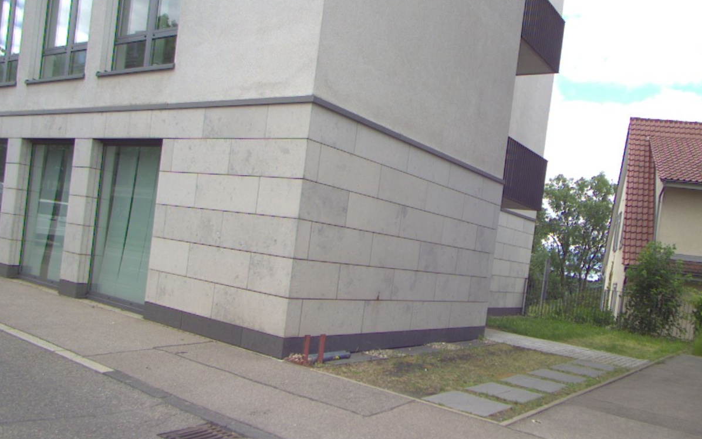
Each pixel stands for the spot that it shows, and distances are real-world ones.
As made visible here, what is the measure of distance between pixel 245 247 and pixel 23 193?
6.96 meters

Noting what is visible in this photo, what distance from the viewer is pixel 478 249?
11500mm

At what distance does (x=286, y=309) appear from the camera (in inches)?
299

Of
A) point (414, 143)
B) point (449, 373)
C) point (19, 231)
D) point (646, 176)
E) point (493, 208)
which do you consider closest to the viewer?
point (449, 373)

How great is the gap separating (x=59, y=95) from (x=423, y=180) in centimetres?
718

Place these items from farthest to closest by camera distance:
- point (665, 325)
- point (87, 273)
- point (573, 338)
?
point (665, 325) > point (573, 338) > point (87, 273)

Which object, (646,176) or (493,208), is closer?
(493,208)

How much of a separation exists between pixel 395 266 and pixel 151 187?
4492 millimetres

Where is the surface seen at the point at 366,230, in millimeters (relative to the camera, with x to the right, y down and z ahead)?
(242, 165, 8688)

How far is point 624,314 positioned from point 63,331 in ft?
53.5

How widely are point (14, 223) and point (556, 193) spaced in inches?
2308

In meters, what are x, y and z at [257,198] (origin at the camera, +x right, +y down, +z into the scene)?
(-1.25, -0.26, 8.18)

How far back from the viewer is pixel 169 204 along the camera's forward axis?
937 centimetres

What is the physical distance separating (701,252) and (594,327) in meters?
6.36

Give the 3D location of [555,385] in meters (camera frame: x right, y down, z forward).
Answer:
(2.82, 2.20, 7.60)

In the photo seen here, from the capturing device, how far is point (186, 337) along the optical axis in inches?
327

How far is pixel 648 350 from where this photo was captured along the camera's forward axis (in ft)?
43.5

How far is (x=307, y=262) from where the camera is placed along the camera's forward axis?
7750 millimetres

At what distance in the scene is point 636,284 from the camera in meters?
17.8

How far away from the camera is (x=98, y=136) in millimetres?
10883

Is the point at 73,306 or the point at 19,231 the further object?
the point at 19,231

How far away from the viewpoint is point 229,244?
8.42m

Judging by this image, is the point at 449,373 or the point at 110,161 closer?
the point at 449,373
